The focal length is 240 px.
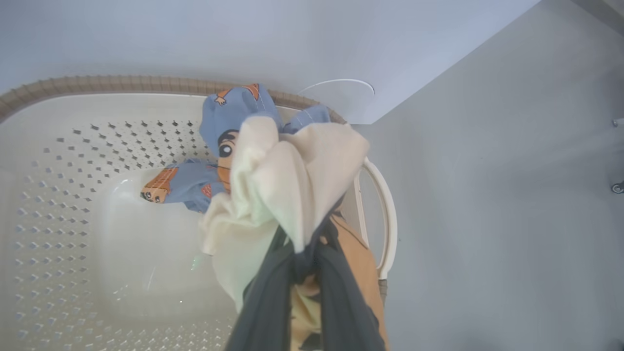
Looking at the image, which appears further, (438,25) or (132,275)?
(132,275)

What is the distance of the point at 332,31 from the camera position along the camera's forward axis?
0.17m

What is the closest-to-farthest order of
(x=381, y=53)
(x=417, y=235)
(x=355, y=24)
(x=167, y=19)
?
1. (x=167, y=19)
2. (x=355, y=24)
3. (x=381, y=53)
4. (x=417, y=235)

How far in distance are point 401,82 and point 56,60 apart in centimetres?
29.5

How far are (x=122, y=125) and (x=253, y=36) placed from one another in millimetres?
130

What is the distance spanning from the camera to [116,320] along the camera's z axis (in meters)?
0.25

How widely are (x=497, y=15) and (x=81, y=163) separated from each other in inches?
14.90

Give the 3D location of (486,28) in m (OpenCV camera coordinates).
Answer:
(0.152, -0.141, 0.198)

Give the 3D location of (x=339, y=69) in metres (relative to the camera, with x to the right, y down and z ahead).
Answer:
(0.026, -0.112, 0.221)

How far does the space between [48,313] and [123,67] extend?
0.21m

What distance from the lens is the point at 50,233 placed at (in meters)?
0.20

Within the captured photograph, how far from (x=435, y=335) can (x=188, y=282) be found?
1.309 feet

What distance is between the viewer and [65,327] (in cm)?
19.5

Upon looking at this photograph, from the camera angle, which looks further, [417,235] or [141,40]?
[417,235]

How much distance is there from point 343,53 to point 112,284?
0.34 metres

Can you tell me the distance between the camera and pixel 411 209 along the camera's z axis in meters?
0.44

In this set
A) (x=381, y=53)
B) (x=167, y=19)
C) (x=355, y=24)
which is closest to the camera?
(x=167, y=19)

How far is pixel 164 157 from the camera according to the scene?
248 millimetres

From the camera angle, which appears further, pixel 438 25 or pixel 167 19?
pixel 438 25

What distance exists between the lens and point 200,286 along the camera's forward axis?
0.967 feet

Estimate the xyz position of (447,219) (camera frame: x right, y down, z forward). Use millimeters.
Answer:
(269, 59, 470)

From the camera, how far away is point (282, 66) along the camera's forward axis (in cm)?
20.2

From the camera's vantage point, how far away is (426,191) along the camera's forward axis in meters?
0.47
